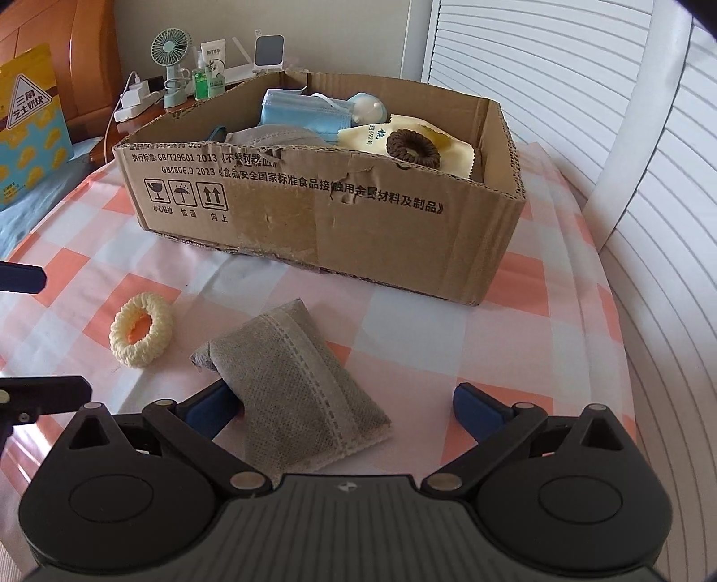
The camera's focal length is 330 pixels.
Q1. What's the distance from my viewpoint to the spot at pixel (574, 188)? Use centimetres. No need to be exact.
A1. 35 cm

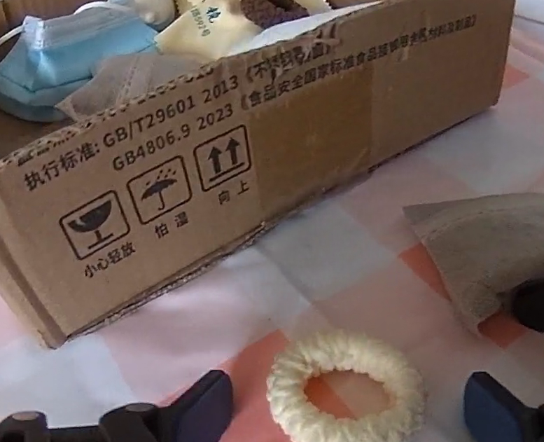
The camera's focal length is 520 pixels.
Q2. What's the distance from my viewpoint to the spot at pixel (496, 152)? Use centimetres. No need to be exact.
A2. 24 cm

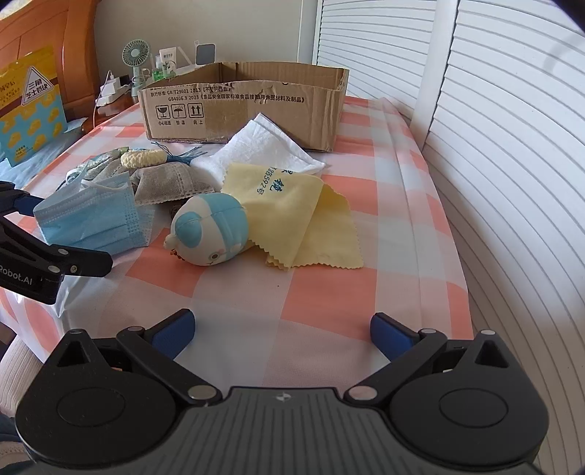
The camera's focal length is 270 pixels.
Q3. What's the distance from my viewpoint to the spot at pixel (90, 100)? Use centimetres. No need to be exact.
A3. 67 cm

